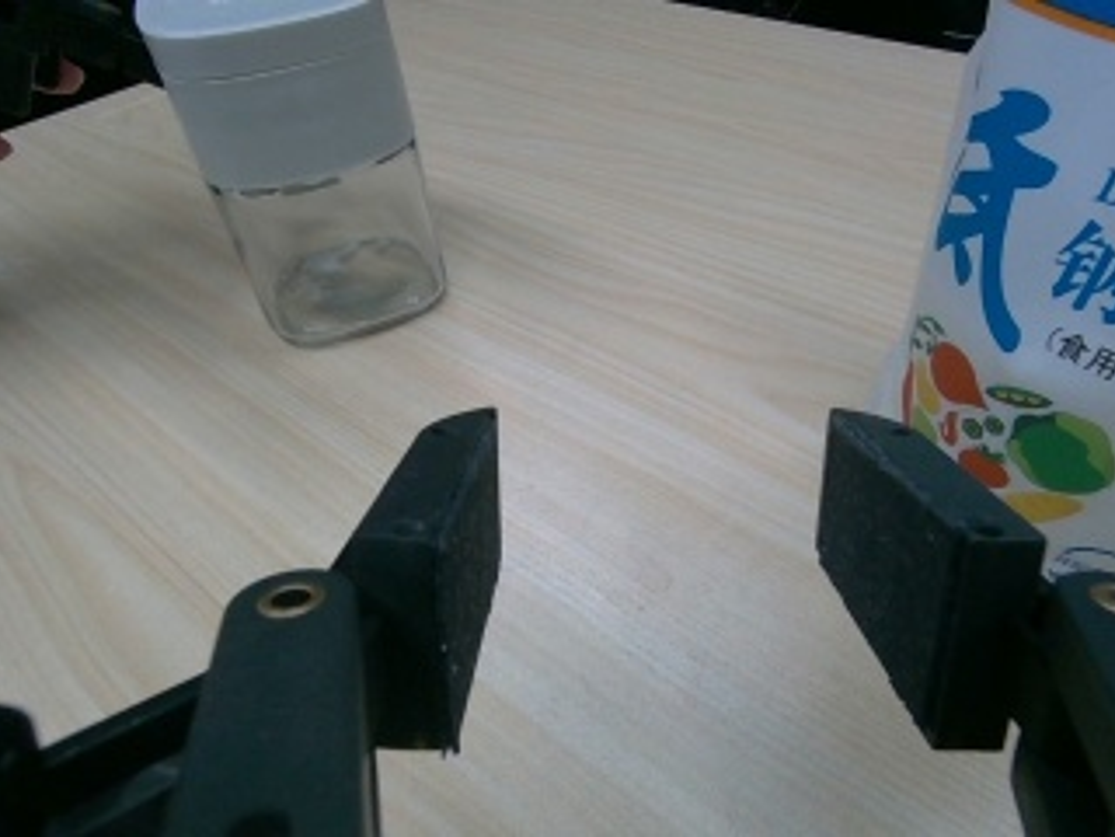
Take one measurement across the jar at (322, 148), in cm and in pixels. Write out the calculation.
Real size ≈ 7.3 cm
Endpoints: (205, 181), (413, 124)
Apparent size = √((413 − 205)² + (181 − 124)²) = 216 px
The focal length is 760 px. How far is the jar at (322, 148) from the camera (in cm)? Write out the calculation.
Distance from the camera = focal length × real size ÷ apparent size = 760 × 7.3 ÷ 216 = 25.7 cm
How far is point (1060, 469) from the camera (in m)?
0.14
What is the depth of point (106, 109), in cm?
47.9
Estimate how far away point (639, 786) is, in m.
0.17
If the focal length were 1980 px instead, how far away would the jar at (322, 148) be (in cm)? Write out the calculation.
Distance from the camera = focal length × real size ÷ apparent size = 1980 × 7.3 ÷ 216 = 66.9 cm
